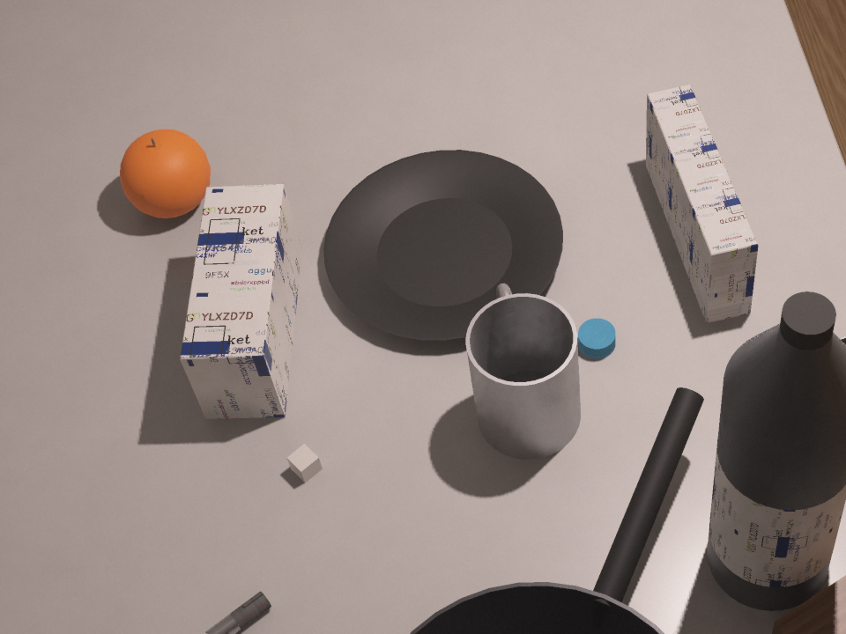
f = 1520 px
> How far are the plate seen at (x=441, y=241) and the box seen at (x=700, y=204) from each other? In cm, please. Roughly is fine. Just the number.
24
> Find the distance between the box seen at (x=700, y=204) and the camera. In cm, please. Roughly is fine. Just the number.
119
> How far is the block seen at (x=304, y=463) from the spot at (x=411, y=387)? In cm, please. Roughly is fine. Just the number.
11
